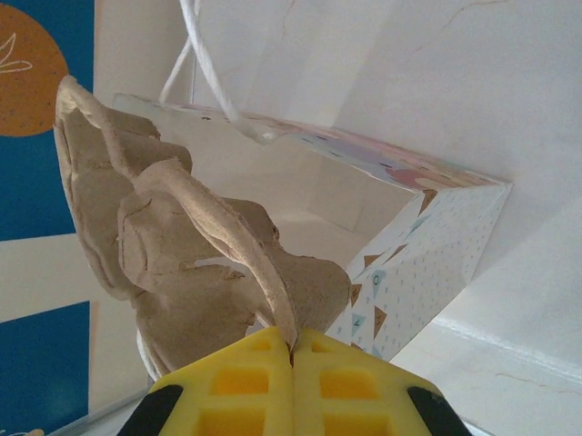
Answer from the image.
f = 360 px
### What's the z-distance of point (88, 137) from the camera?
It's 7.9 inches away.

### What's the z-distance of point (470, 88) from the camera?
It's 13.5 inches away.

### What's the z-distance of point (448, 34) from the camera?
It's 13.8 inches away.

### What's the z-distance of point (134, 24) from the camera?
It's 22.3 inches away.

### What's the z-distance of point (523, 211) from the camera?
It's 12.8 inches away.

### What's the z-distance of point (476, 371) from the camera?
It's 14.2 inches away.

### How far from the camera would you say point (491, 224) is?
Roughly 12.9 inches from the viewpoint.

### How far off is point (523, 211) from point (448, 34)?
The distance is about 7.3 inches.

